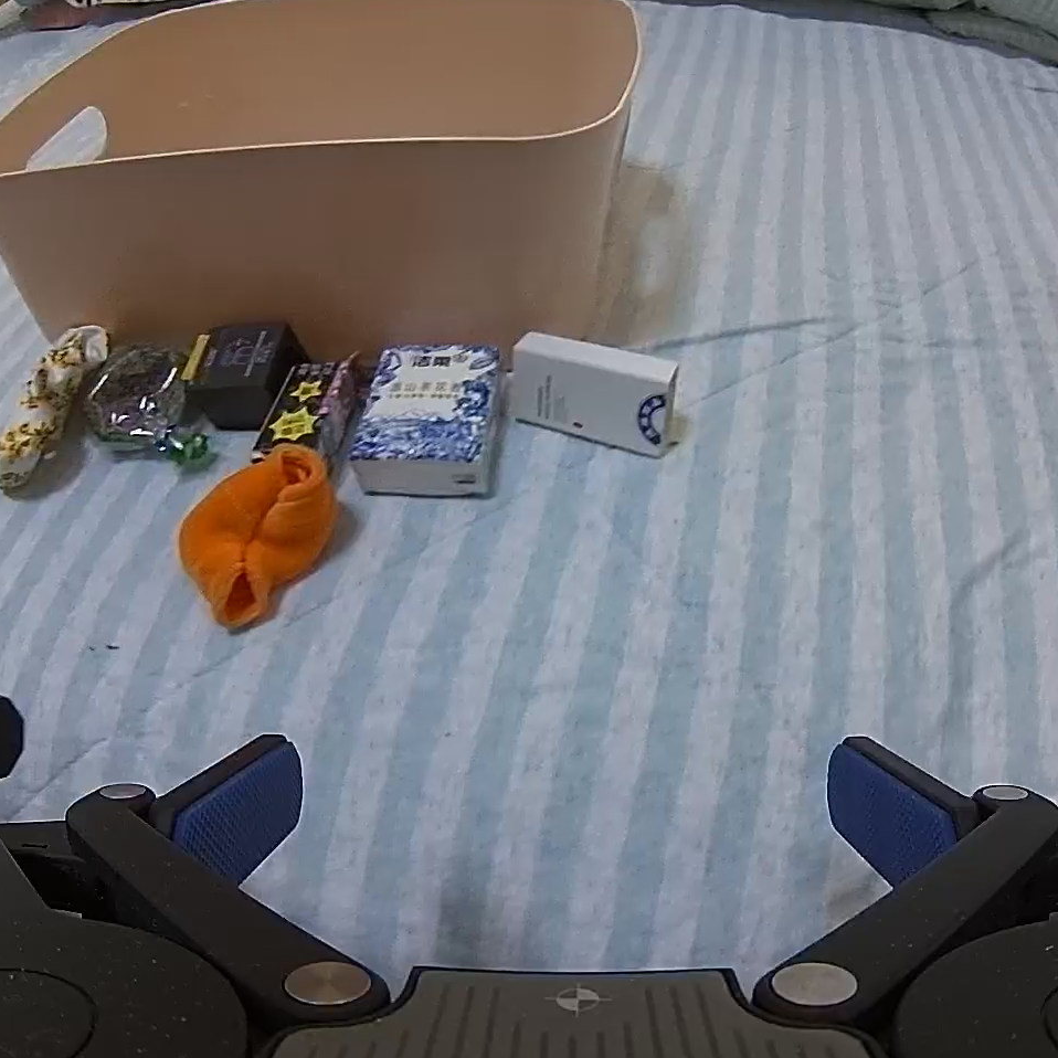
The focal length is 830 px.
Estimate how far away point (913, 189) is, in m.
0.422
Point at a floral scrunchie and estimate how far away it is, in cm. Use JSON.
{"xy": [45, 419], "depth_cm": 27.5}
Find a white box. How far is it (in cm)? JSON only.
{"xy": [599, 392], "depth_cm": 28.5}
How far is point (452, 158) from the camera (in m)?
0.239
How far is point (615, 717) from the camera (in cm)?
24.0
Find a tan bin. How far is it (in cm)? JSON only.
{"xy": [317, 198], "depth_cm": 25.2}
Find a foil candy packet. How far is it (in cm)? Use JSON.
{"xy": [138, 408], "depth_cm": 29.2}
